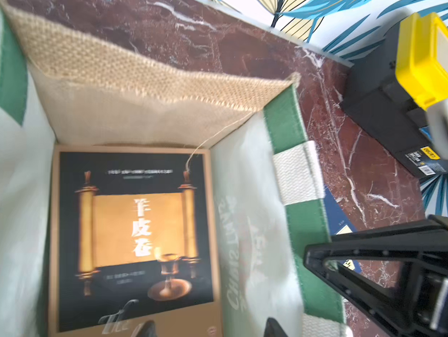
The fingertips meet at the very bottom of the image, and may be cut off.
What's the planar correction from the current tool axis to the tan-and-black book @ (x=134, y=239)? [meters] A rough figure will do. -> left: 0.07 and down: 0.05
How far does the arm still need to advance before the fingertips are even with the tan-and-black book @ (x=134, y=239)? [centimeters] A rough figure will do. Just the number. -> 12
